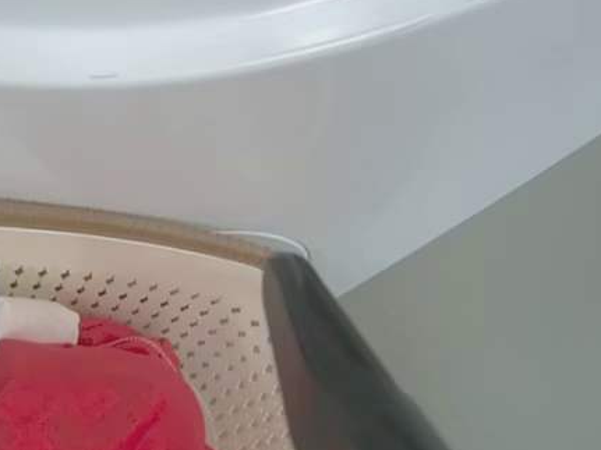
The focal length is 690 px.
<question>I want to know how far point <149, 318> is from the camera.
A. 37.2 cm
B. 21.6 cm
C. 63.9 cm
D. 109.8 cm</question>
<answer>A.</answer>
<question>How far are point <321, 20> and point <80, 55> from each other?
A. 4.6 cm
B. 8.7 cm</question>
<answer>B.</answer>
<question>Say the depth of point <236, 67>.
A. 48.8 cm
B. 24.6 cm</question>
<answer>B.</answer>
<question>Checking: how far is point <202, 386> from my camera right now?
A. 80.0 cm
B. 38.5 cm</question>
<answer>B.</answer>
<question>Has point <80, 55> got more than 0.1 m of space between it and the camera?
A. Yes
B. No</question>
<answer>A.</answer>
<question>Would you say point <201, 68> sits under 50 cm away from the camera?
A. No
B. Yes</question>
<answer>B.</answer>
